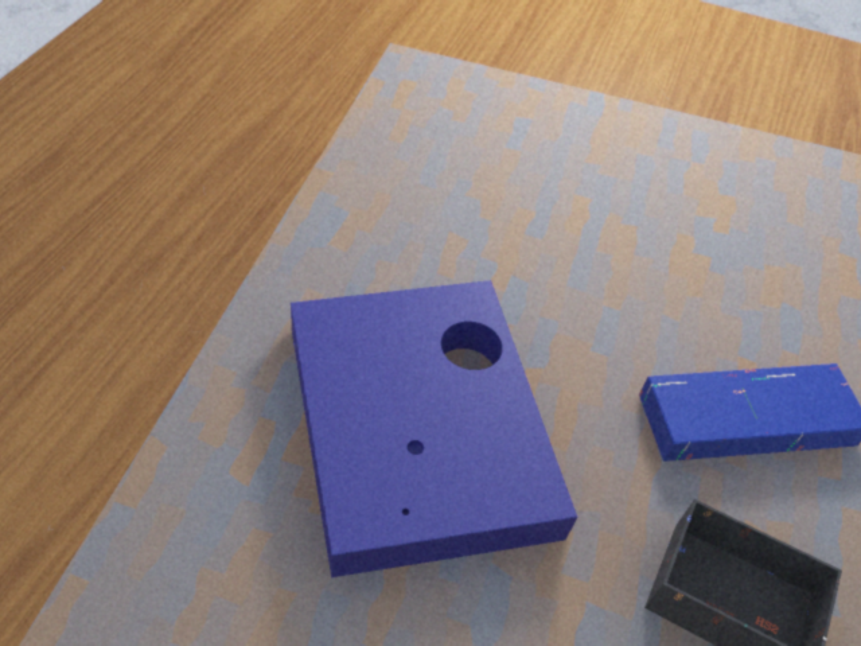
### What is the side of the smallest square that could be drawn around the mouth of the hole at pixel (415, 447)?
10 mm

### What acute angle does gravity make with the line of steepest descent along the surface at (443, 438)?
90 degrees

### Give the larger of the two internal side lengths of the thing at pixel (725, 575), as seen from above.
75 mm

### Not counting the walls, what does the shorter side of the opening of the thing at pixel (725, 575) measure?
53 mm

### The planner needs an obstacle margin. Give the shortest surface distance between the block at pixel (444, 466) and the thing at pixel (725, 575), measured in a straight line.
51 mm

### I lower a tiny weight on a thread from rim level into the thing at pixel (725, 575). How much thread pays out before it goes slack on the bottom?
31 mm

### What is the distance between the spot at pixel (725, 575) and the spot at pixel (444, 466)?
165 mm

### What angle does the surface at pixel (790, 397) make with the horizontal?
0 degrees

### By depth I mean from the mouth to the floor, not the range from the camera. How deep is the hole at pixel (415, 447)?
5 mm

